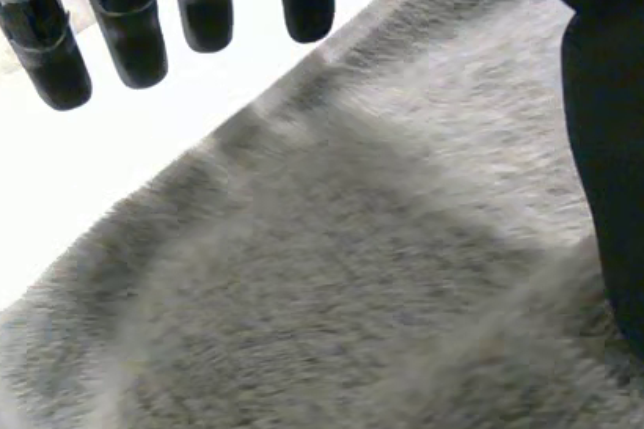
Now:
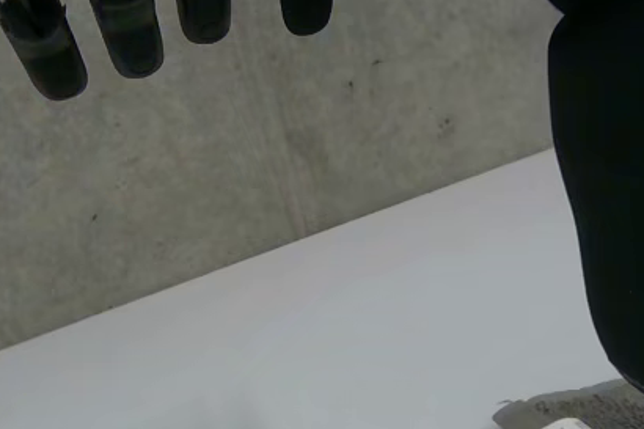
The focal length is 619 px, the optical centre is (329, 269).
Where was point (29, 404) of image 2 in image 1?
out of view
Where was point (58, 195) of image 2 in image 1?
out of view
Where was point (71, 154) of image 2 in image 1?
out of view
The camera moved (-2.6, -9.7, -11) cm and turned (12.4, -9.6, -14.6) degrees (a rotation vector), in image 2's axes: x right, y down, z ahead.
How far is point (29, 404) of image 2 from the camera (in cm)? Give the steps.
Match in image 1: out of view, so can't triangulate
Estimated depth ≈ 51.2 cm
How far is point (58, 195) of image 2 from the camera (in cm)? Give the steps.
Match in image 1: out of view, so can't triangulate
Estimated depth ≈ 61.7 cm
